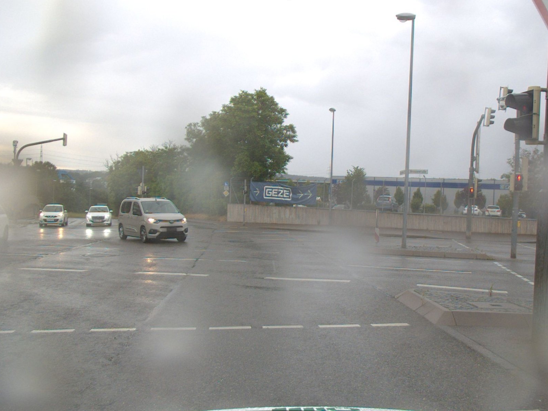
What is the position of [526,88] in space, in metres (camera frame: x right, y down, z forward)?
(2.93, -1.29, 6.34)

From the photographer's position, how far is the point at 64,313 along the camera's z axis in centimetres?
781

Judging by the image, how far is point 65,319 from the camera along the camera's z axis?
7.23 m

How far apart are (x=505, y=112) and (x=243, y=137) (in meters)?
47.9

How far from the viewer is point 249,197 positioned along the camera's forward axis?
161 ft

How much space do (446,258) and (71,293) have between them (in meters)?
11.8

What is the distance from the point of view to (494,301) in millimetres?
8362

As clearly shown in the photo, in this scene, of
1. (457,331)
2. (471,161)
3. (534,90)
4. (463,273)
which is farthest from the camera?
(471,161)

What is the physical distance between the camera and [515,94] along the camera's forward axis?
6.47 m

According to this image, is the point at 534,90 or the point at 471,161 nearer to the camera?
the point at 534,90

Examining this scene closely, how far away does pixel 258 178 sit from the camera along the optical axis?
49.8 m

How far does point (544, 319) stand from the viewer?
20.6 feet

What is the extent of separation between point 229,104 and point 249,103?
10.2ft

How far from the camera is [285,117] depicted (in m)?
50.8

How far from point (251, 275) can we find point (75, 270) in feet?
13.9

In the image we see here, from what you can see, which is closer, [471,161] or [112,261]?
[112,261]

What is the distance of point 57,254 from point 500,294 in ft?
43.7

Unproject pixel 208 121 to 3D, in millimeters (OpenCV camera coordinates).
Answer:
(-6289, -7734, 53218)

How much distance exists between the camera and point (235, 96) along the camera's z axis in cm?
4962

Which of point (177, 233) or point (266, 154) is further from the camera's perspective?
point (266, 154)

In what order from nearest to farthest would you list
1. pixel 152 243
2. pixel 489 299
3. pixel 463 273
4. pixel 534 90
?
pixel 534 90, pixel 489 299, pixel 463 273, pixel 152 243

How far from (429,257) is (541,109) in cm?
1179

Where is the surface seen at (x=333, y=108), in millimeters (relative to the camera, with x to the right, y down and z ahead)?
(4140, -6473, 38686)
